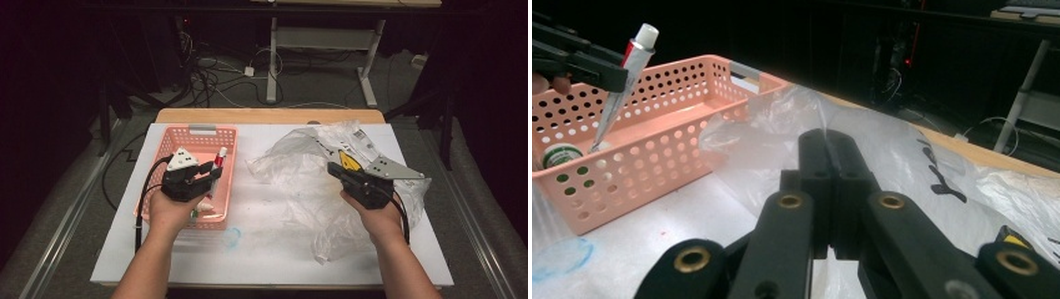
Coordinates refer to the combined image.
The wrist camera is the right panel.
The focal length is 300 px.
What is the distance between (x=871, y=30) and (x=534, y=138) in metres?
1.486

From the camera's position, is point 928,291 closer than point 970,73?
Yes

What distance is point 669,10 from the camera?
1077 mm

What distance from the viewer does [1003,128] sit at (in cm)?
142.4

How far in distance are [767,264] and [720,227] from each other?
259 mm

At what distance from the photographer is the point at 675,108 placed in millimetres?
508

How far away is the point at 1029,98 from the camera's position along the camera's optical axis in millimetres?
1348

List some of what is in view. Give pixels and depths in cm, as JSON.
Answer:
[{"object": "tube", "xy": [640, 53], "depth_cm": 26.0}, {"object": "green lid", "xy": [562, 154], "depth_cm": 34.0}, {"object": "basket", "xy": [682, 70], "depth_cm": 49.2}]

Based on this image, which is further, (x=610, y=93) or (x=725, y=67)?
(x=725, y=67)

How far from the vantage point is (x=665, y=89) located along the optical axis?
1.589ft

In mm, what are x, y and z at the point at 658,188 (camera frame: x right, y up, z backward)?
(-149, -43, -324)

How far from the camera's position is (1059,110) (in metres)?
1.282

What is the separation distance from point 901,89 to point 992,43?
0.582 m

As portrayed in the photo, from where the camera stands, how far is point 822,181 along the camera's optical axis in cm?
7.9

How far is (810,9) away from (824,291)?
1378mm

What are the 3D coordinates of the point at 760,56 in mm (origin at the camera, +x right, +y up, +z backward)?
(-186, 478, -1525)

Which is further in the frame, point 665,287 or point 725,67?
point 725,67

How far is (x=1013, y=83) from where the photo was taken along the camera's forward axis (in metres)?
1.405
